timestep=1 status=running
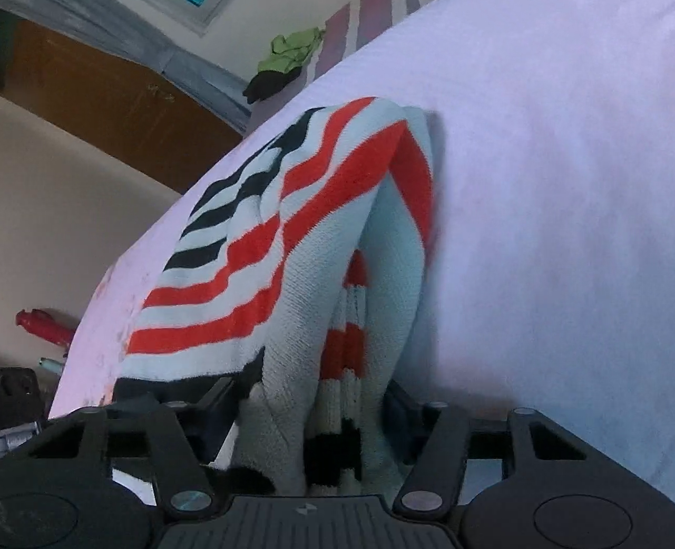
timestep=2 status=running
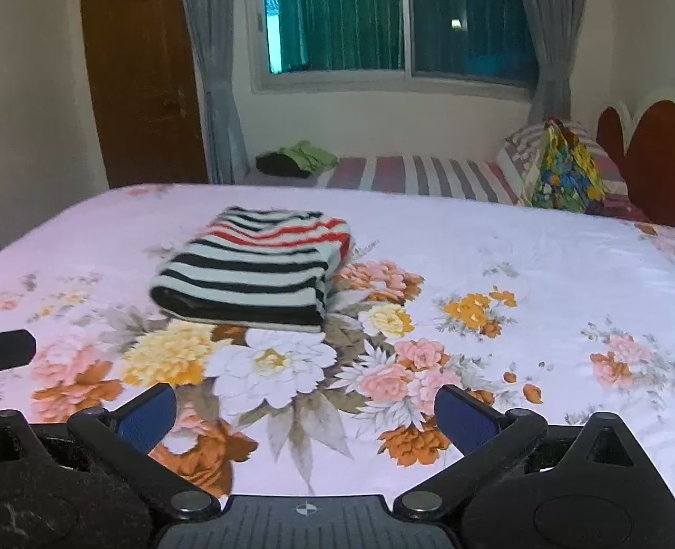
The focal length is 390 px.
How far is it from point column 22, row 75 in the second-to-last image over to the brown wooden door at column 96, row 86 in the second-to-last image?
0.62 m
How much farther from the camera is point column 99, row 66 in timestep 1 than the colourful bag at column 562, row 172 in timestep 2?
0.29 m
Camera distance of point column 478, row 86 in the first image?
0.22 m
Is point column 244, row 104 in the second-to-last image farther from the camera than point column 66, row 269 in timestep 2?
yes
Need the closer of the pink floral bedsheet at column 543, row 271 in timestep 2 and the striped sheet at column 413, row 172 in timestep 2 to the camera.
the pink floral bedsheet
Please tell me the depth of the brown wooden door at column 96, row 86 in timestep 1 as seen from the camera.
1.84 m
